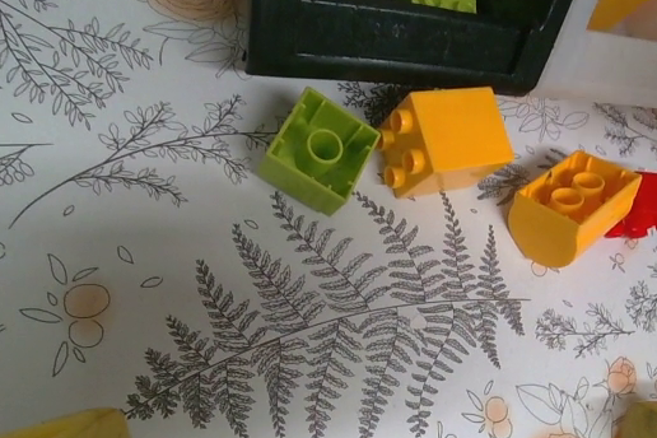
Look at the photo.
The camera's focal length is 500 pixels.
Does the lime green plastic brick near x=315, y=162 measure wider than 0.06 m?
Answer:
nope
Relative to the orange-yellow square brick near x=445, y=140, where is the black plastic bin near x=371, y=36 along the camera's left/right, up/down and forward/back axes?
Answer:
left 0.027 m, up 0.034 m and back 0.010 m
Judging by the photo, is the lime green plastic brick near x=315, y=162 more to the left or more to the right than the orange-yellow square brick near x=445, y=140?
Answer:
left
